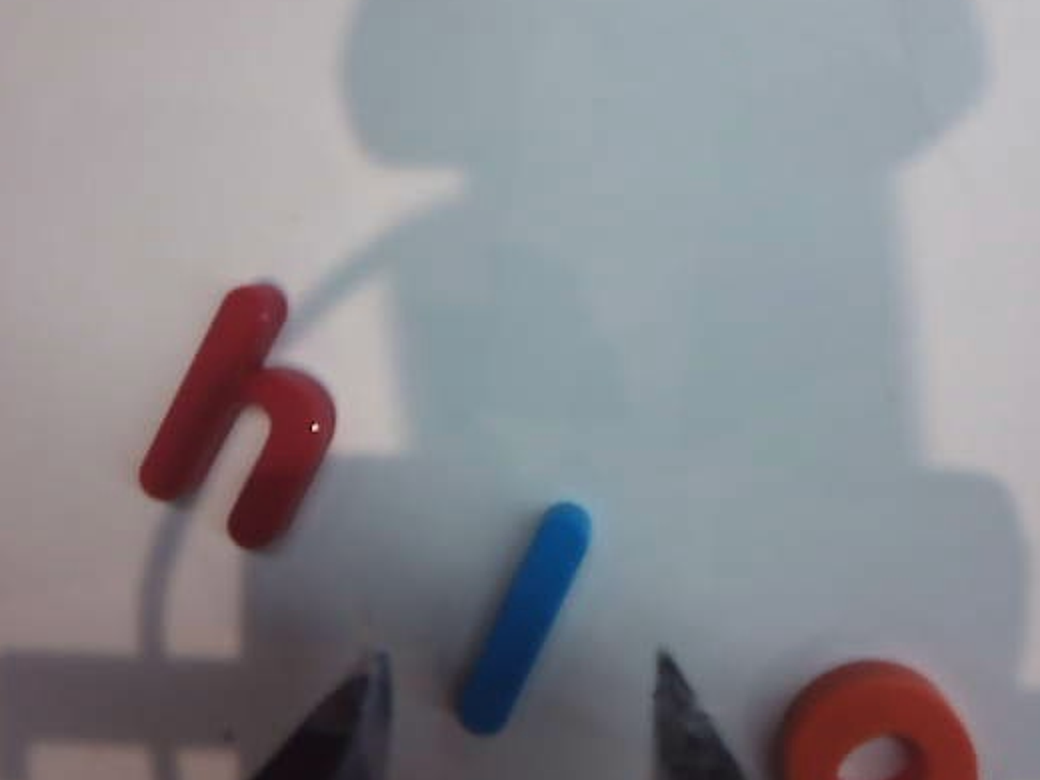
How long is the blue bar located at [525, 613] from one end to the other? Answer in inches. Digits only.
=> 1.3
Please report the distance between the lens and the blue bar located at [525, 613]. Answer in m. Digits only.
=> 0.122
